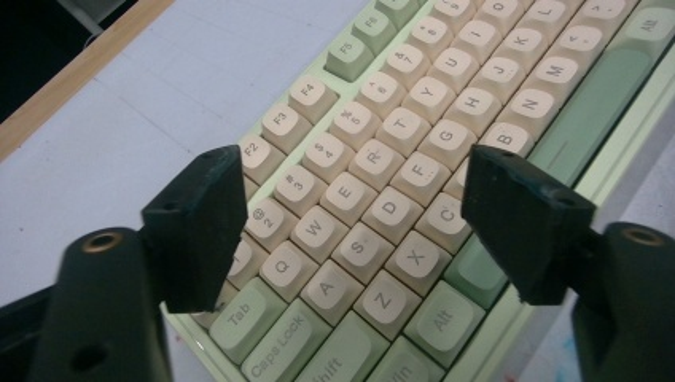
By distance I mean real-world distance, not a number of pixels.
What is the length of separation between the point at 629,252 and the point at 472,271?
0.053 metres

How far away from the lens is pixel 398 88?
15.2 centimetres

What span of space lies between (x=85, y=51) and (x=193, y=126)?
22.5cm

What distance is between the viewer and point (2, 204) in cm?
24.5

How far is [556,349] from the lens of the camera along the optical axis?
12.2 cm

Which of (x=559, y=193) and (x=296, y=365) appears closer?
(x=559, y=193)

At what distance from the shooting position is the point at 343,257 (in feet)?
0.420

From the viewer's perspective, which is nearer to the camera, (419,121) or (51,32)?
(419,121)

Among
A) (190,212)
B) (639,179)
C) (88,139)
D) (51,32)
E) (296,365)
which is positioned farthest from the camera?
(51,32)

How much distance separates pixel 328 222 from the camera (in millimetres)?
134

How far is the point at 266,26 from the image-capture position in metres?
0.252

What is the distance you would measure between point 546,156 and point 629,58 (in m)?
0.055

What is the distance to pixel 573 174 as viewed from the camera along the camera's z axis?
121 millimetres

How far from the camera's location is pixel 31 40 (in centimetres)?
120.8

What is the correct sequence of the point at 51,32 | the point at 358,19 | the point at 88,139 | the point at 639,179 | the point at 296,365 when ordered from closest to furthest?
the point at 296,365 < the point at 639,179 < the point at 358,19 < the point at 88,139 < the point at 51,32

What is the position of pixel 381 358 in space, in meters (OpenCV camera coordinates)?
(0.014, 0.056, 0.115)

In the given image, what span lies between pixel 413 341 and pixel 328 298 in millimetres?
32

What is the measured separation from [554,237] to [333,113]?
0.110 meters

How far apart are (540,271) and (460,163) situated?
6.8 centimetres

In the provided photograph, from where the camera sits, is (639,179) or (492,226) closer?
(492,226)

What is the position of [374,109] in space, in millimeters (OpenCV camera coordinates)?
(16, -37, 152)

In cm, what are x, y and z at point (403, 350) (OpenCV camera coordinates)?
(2.1, 5.1, 11.0)

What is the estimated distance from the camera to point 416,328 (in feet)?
0.365
